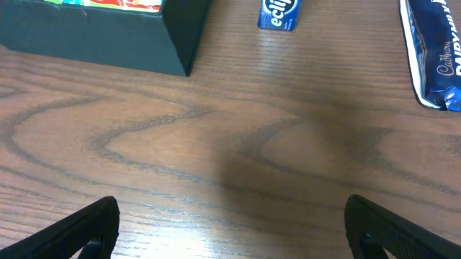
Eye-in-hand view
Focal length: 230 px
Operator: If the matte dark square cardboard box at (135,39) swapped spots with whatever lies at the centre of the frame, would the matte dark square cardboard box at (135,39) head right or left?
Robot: right
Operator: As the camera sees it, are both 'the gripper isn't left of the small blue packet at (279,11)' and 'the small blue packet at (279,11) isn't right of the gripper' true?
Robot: no
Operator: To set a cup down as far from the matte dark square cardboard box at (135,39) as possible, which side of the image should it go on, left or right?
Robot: right
